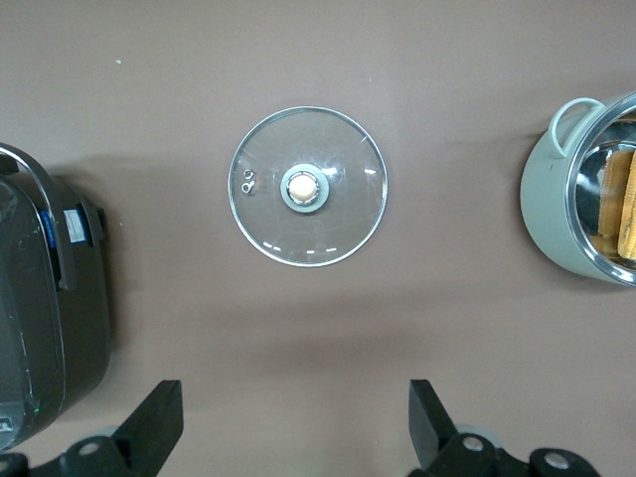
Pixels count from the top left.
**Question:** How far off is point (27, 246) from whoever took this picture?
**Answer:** approx. 44.2 centimetres

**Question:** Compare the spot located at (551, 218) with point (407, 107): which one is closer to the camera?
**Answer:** the spot located at (551, 218)

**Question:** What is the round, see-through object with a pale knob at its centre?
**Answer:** Lid

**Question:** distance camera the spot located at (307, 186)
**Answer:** approx. 52.8 centimetres

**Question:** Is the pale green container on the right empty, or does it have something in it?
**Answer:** It has something in it

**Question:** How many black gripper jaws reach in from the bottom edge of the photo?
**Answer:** There are two black gripper jaws.

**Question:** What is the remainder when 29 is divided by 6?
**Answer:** The remainder is 5.

